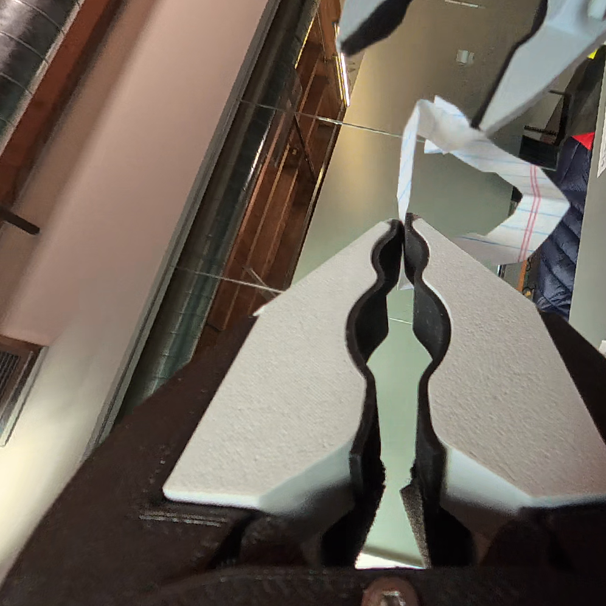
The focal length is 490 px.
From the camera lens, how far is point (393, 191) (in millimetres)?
2341

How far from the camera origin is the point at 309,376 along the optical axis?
0.279 feet

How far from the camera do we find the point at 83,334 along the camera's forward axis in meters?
2.383

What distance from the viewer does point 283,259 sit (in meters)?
3.582

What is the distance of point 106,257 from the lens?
8.020ft

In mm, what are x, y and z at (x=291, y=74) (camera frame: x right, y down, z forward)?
(-40, -1300, 2734)

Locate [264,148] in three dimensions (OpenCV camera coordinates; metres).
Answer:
(-0.194, -0.958, 3.018)

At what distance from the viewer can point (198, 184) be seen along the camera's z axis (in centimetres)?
247.9

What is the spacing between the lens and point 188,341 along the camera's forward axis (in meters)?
3.027

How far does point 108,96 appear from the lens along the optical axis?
2.634 meters

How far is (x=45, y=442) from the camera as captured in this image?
2.306 m

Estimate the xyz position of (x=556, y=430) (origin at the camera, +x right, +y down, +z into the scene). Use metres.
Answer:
(0.038, 0.019, 0.068)
